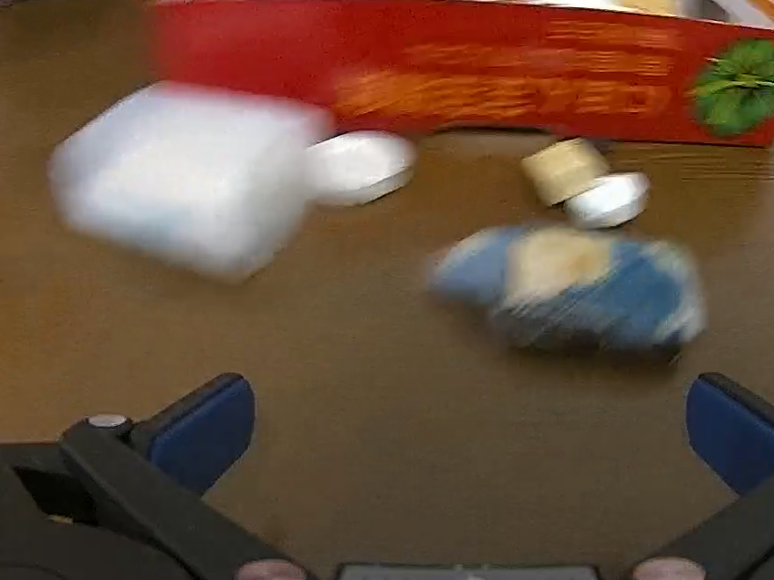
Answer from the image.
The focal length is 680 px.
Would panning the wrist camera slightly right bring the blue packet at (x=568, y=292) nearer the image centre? Yes.
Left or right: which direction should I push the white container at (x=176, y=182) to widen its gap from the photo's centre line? Left.
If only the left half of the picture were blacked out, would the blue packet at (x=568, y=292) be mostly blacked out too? No.
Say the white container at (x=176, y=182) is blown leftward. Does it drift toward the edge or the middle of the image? The edge.
